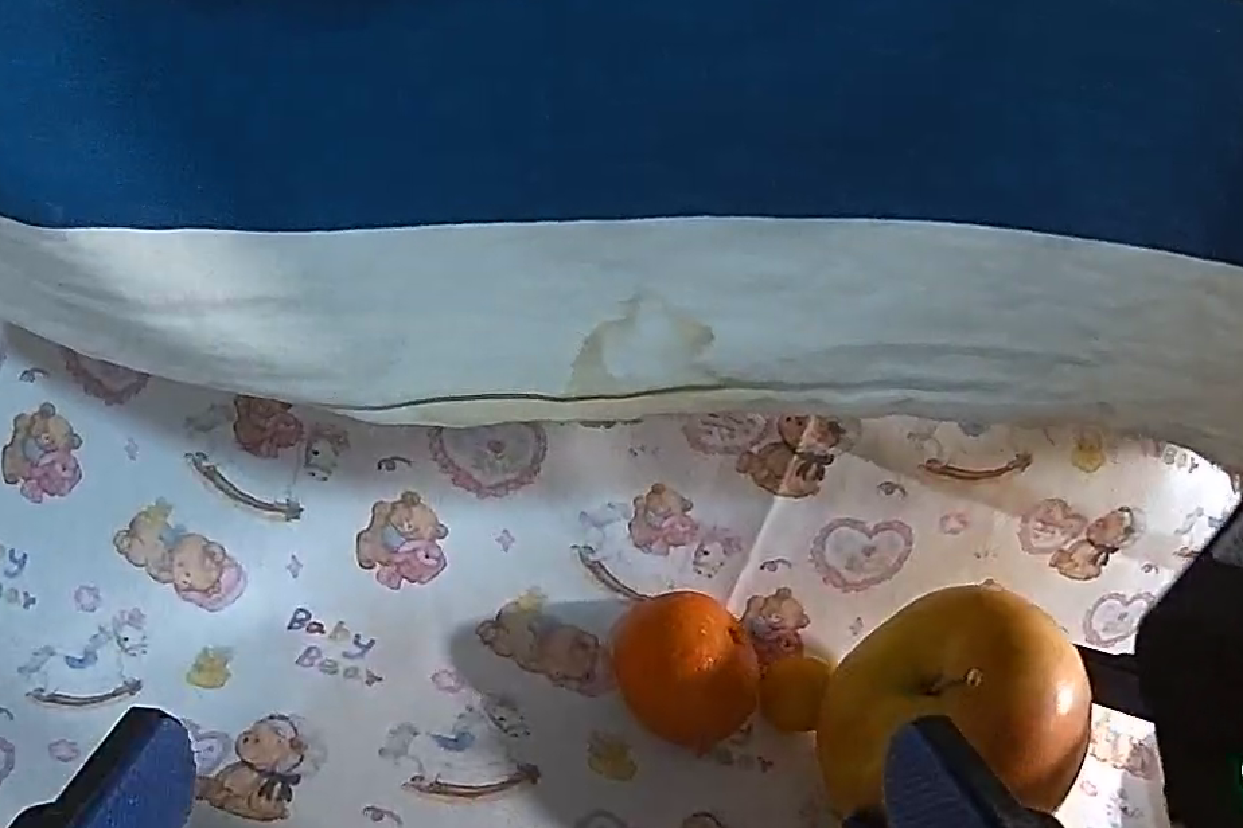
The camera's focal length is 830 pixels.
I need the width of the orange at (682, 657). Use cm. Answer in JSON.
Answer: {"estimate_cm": 4.4}
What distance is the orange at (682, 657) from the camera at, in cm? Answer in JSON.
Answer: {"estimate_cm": 24.2}
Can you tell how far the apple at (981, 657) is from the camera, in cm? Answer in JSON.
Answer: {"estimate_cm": 20.0}
